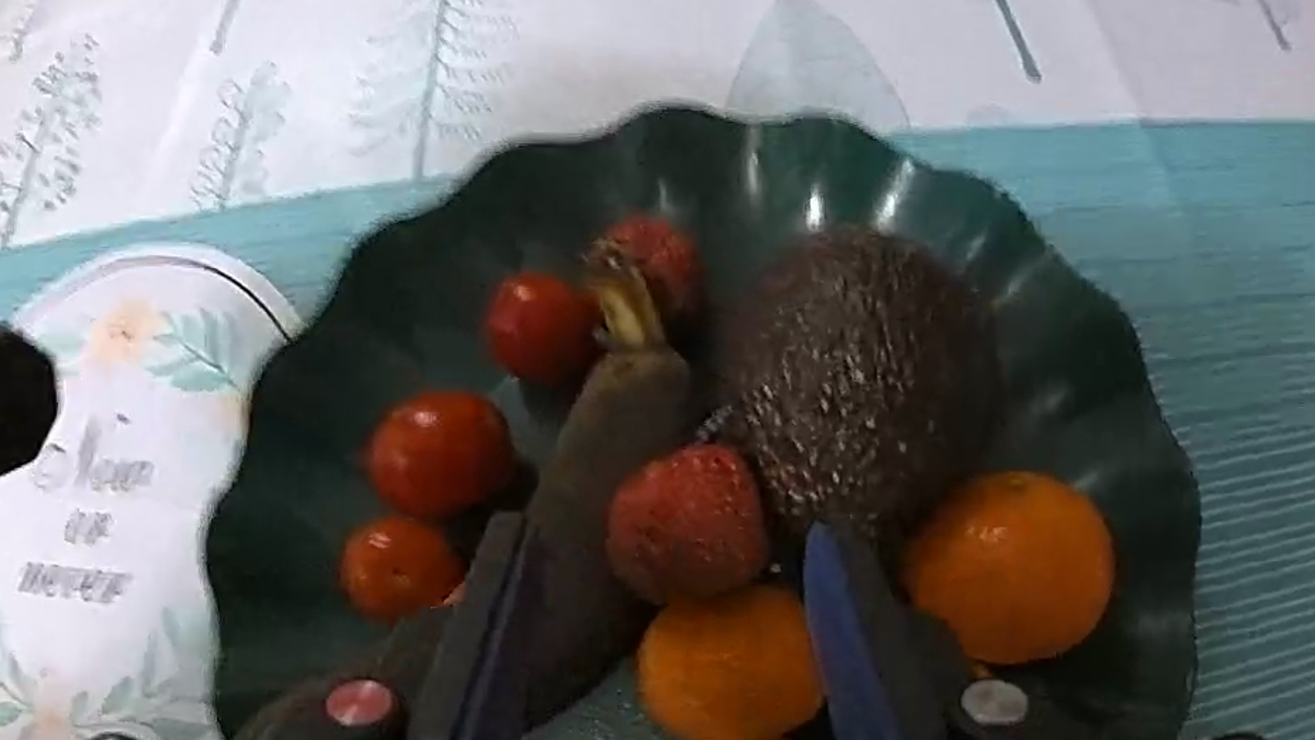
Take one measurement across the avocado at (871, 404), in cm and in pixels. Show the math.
True span ≈ 6.1 cm
Edges: (738, 293), (963, 481)
Span in pixels = √((963 − 738)² + (481 − 293)²) = 293 px
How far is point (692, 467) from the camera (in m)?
0.16
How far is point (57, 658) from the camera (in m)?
0.21
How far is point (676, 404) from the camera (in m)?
0.18
